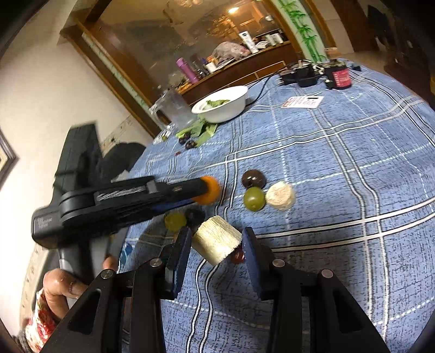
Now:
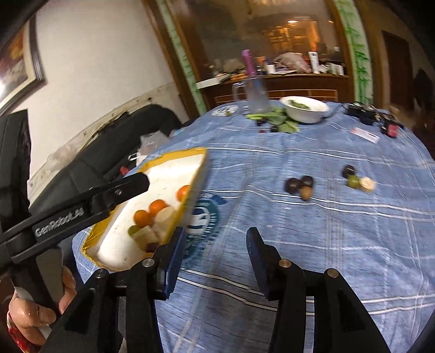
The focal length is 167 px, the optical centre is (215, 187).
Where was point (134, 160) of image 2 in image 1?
hidden
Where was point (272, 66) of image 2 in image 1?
[211, 64]
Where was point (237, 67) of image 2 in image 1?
[181, 78]
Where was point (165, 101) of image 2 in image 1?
[130, 135]
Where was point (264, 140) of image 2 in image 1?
[175, 165]
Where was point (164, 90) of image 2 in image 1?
[127, 124]
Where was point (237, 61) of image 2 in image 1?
[179, 73]
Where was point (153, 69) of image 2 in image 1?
[109, 110]
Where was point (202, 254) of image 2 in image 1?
hidden
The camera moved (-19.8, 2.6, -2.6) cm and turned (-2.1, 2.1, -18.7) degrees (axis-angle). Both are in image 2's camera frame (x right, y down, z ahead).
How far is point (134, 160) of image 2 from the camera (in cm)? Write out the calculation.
Match in image 1: hidden, so can't triangulate
Estimated depth ≈ 105.7 cm
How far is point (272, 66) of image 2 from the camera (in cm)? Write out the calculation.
Match in image 1: (211, 64)
Lens distortion: too large to triangulate
Estimated depth ≈ 94.3 cm
